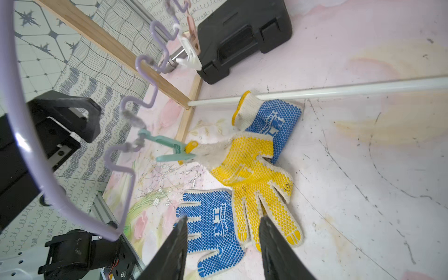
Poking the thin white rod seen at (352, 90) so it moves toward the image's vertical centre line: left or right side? right
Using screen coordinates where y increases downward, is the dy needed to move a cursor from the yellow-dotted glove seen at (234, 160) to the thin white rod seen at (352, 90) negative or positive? negative
